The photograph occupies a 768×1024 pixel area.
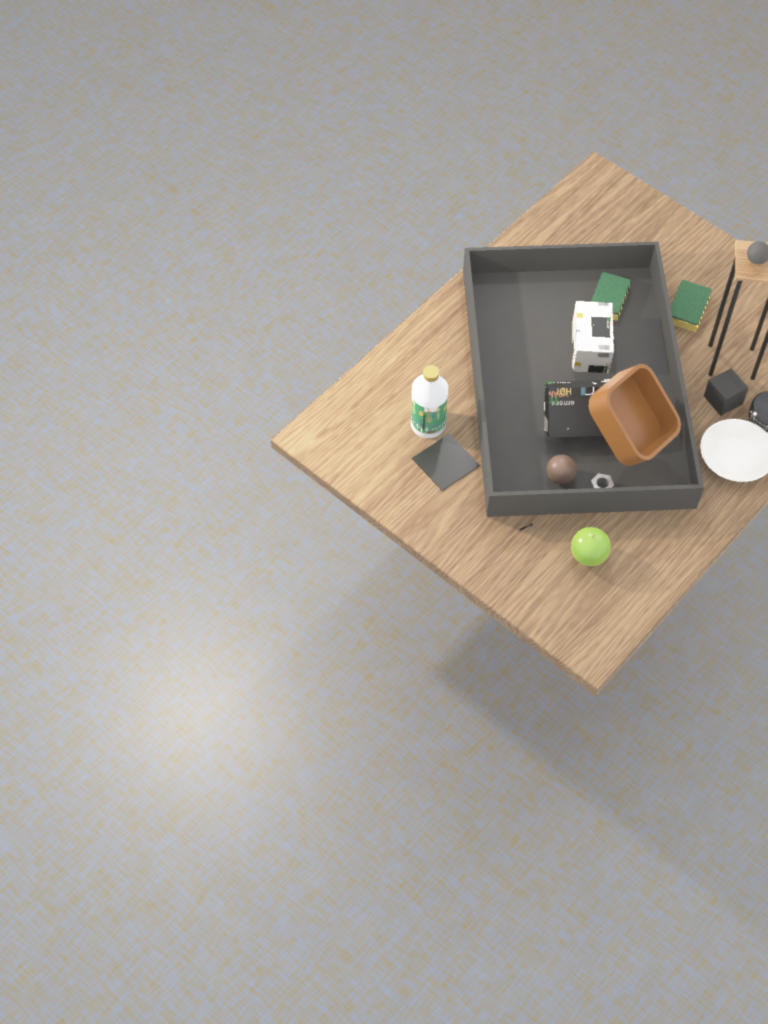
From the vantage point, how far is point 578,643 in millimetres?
2764

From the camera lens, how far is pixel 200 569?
11.737 ft

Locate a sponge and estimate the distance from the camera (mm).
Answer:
(612, 292), 3149 mm

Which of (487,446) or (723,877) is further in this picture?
(723,877)

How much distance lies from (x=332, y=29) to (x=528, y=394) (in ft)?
6.39

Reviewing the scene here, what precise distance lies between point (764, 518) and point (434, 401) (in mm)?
1139

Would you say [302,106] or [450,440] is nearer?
[450,440]

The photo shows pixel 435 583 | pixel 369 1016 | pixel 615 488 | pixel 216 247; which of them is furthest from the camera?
pixel 216 247

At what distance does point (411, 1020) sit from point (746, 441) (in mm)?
1321

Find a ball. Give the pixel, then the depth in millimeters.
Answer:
[561,469], 2893 millimeters

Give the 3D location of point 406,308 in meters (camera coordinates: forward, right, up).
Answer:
(3.983, 0.058, 0.528)

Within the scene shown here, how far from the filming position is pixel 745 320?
10.333 feet

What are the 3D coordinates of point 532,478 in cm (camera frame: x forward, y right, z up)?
(294.3, 28.5, 6.4)

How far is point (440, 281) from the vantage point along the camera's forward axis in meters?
4.03

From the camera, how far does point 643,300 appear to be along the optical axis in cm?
317.1

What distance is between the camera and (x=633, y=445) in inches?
110.97

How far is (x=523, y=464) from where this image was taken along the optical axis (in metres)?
2.96

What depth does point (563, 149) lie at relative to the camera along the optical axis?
427.9 centimetres

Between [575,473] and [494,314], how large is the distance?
432 mm
